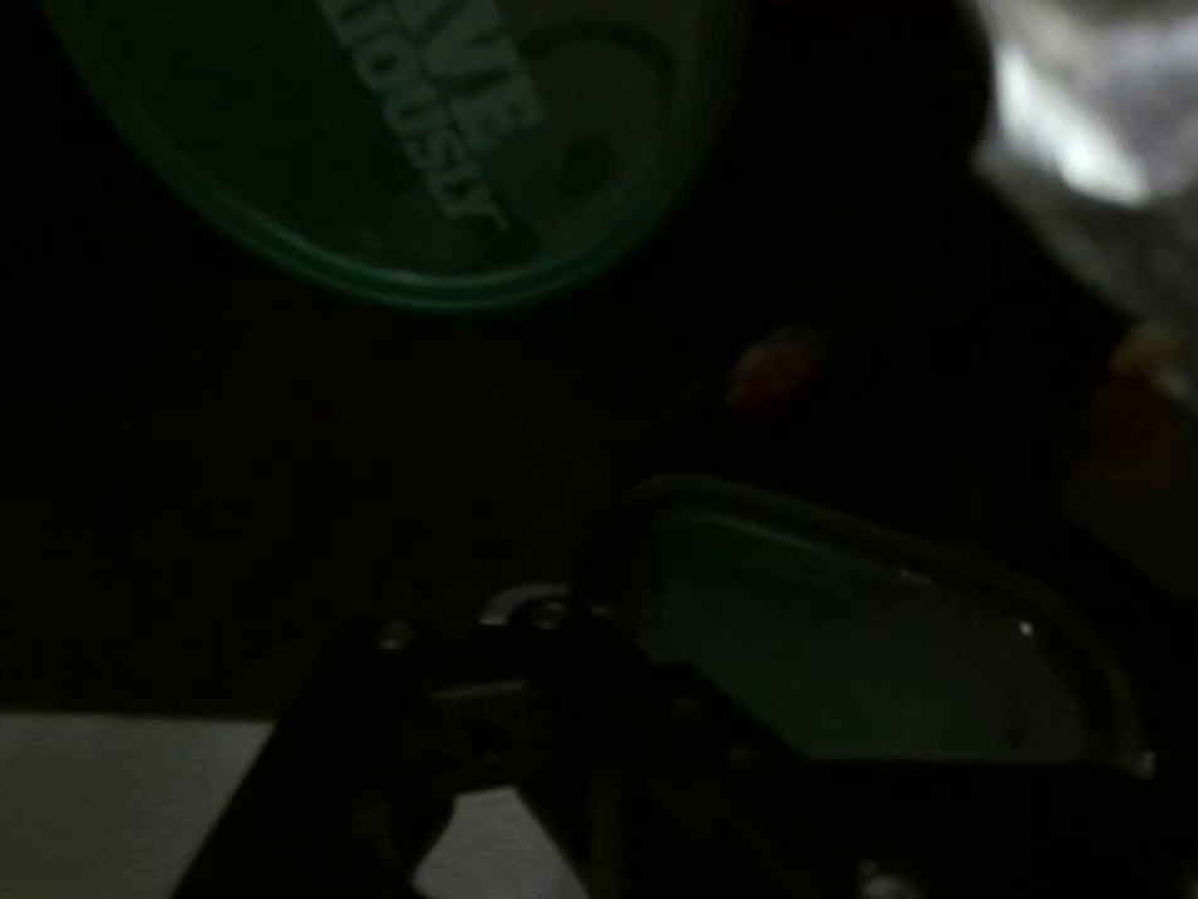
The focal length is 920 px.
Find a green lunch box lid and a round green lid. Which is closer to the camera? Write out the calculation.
Green lunch box lid: pixel (852, 642), depth ≈ 15.1 cm
Round green lid: pixel (439, 164), depth ≈ 12.4 cm
Depths: 12.4 < 15.1
Closer: round green lid
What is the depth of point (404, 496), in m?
0.168
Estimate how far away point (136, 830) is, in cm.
21.5
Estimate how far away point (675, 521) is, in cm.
15.4
